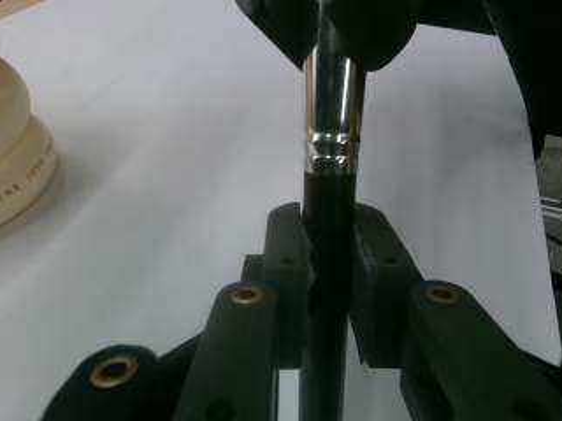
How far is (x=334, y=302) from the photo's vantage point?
0.090 meters

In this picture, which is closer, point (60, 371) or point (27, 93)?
point (60, 371)

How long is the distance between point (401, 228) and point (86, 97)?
0.247 m

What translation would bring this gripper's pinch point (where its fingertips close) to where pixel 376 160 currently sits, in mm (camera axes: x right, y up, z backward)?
(51, 40, -134)

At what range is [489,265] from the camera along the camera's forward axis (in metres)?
0.190

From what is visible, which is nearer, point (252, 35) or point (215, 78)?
point (215, 78)

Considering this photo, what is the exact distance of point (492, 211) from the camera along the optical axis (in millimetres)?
217

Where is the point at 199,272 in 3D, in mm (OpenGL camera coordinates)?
(-39, -30, -183)

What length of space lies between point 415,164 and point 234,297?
205mm

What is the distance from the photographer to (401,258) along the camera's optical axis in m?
0.077

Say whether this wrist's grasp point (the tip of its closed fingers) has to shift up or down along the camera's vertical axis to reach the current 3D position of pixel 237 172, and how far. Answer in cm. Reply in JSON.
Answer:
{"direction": "up", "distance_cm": 3.1}

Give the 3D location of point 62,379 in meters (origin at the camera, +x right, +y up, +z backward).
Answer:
(-0.085, -0.066, -0.147)

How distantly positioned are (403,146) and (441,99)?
0.081 meters

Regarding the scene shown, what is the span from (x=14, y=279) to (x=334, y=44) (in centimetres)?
18.3

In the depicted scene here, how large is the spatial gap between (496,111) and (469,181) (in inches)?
3.88

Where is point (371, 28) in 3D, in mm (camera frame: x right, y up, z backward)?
(16, 32, -67)

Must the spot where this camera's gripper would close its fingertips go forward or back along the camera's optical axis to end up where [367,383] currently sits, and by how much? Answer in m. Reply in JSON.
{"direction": "forward", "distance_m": 0.036}

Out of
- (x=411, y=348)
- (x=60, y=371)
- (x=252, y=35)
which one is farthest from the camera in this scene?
(x=252, y=35)

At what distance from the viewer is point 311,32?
6.9 cm

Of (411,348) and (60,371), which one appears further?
(60,371)

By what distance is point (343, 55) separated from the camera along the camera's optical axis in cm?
7.0

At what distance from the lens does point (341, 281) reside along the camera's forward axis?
3.52 inches

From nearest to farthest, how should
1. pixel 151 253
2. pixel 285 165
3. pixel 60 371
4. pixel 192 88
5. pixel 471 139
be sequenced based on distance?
1. pixel 60 371
2. pixel 151 253
3. pixel 285 165
4. pixel 471 139
5. pixel 192 88

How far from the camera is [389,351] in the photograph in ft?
0.249

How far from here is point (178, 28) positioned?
385 mm

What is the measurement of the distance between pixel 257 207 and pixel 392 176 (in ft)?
0.290

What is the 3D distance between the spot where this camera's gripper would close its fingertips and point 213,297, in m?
0.081
